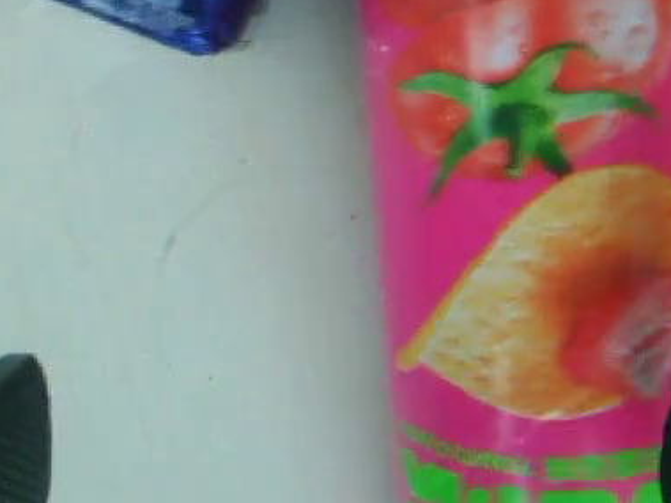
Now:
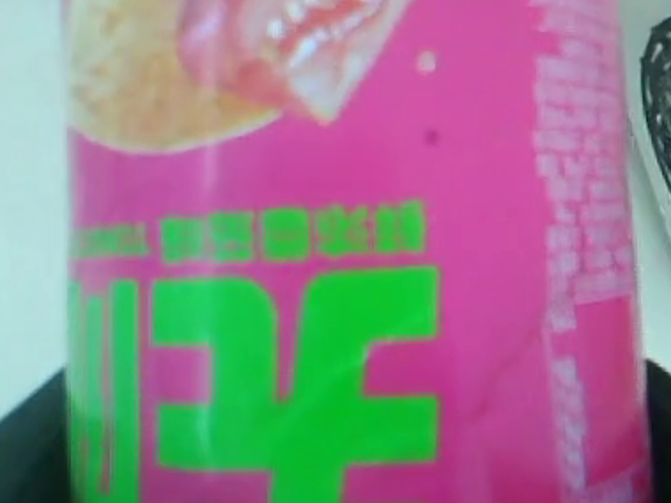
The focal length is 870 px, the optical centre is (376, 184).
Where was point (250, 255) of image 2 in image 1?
moved
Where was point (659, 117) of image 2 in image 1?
out of view
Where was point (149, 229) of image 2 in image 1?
moved
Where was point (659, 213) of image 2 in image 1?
out of view
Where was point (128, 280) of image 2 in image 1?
moved
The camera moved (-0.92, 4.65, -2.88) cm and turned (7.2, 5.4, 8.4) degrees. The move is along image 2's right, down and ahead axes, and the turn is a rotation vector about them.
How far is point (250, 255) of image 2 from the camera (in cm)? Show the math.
Match in image 1: it moved, so can't triangulate
Estimated depth ≈ 7.1 cm
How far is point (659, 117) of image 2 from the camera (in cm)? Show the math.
Match in image 1: out of view, so can't triangulate
Estimated depth ≈ 21.2 cm
